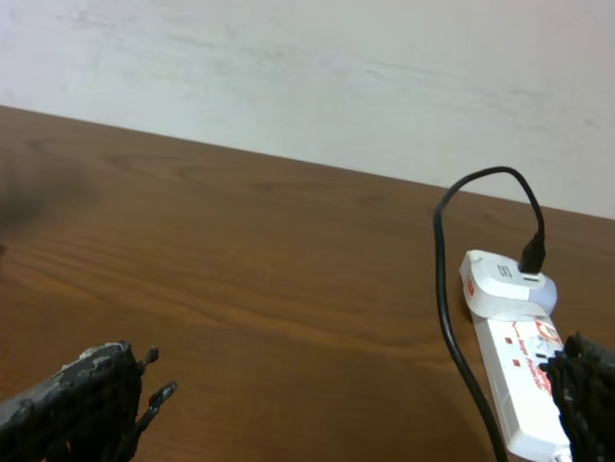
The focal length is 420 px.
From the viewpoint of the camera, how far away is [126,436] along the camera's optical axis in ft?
0.30

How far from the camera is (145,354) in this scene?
0.30 metres

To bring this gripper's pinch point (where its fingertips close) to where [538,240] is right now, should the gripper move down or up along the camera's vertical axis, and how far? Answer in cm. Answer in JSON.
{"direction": "up", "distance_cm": 2.6}

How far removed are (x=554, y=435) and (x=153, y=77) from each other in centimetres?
61.8

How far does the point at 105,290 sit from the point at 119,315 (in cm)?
3.3

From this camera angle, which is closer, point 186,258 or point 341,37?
point 186,258

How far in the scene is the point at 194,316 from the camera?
33.3 centimetres

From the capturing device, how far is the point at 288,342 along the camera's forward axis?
0.32 meters

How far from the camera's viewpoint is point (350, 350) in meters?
0.32

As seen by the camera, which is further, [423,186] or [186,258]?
[423,186]

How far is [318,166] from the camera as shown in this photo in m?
0.61

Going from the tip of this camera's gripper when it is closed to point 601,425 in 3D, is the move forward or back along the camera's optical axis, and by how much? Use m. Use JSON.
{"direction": "back", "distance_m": 0.024}

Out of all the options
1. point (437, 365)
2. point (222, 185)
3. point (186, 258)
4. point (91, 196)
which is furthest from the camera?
point (222, 185)

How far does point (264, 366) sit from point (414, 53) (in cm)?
43.3

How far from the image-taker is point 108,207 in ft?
1.49

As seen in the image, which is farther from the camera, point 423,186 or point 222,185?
point 423,186

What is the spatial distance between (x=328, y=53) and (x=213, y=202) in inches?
9.81

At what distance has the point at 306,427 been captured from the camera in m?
0.26

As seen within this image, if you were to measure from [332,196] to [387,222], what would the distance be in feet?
0.27

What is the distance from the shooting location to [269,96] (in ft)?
1.93

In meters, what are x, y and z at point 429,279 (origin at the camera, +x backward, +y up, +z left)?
(-0.403, -0.047, -0.121)

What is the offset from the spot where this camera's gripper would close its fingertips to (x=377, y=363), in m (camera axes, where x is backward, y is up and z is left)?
(-0.214, -0.065, -0.045)

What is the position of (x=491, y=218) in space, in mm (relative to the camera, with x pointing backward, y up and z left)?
(-533, 16, -244)

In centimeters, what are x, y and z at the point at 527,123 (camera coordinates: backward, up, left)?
(-54.6, 14.7, -30.2)

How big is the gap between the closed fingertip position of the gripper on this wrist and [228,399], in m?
0.20

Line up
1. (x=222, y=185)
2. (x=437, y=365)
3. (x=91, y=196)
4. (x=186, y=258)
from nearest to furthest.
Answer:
(x=437, y=365)
(x=186, y=258)
(x=91, y=196)
(x=222, y=185)

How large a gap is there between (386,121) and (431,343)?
0.35 meters
